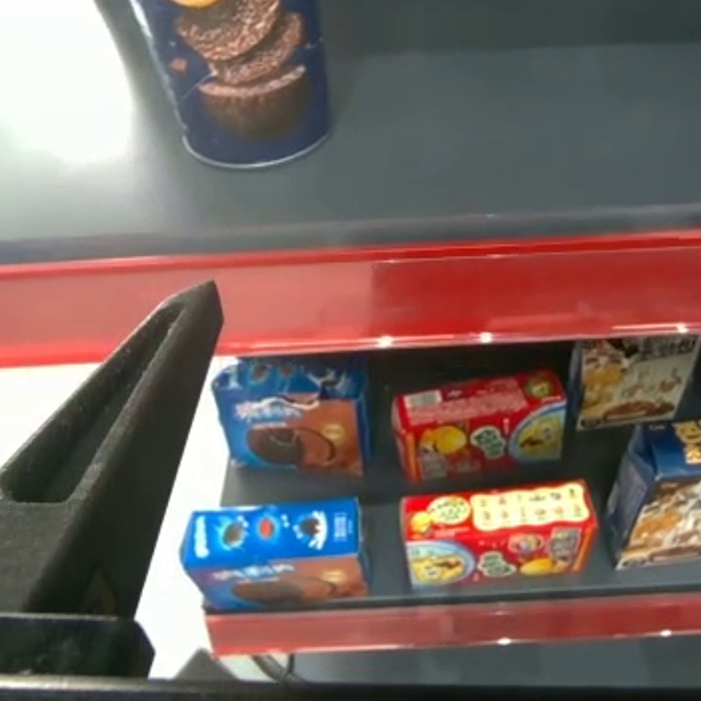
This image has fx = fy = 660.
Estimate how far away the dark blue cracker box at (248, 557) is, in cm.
48.8
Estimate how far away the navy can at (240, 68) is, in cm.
24.7
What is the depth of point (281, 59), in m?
0.242
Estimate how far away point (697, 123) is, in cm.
28.3
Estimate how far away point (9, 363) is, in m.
0.247
